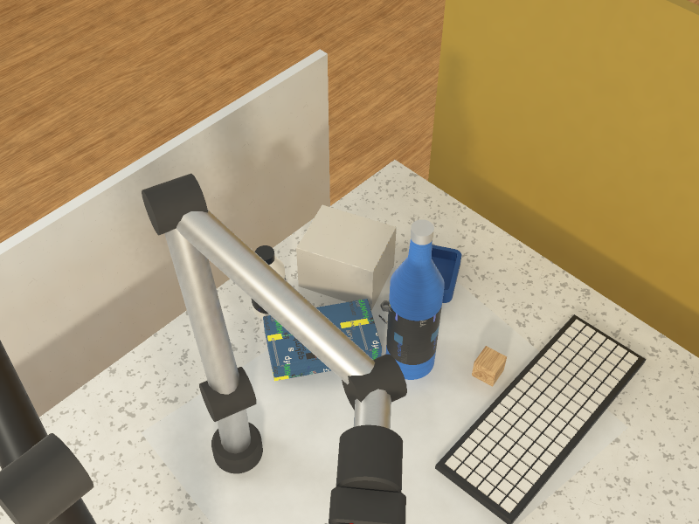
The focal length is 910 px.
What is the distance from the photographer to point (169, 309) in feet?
5.829

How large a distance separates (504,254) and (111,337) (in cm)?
73.3

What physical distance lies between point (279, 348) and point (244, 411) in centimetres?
18.3

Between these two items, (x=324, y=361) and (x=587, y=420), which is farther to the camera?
(x=587, y=420)

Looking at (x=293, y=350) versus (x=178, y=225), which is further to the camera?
(x=293, y=350)

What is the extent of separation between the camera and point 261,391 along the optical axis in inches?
54.29

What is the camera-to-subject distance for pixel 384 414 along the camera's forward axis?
3.359 ft

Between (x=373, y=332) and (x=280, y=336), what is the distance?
14.2cm

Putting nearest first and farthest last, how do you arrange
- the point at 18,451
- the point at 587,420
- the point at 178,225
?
the point at 18,451
the point at 178,225
the point at 587,420

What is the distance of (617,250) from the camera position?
1.600 metres

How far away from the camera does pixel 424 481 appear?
1.284 metres

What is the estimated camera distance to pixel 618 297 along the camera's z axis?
1668mm

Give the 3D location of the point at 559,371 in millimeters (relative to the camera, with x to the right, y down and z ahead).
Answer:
(318, 166, 1384)

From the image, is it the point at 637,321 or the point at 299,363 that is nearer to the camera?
the point at 299,363

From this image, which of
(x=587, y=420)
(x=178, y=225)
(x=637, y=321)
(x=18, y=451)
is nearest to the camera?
(x=18, y=451)

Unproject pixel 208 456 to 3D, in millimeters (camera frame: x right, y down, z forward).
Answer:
(-202, 278, 1308)

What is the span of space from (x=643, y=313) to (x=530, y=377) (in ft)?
1.241

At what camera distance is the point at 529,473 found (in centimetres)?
127.3

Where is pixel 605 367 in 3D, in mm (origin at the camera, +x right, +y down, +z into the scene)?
(390, 160, 1390)

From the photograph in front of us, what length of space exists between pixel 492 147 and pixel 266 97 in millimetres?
424

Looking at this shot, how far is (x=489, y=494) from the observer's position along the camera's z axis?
1.256 m

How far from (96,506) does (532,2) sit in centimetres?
99.2

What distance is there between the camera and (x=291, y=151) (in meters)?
1.786
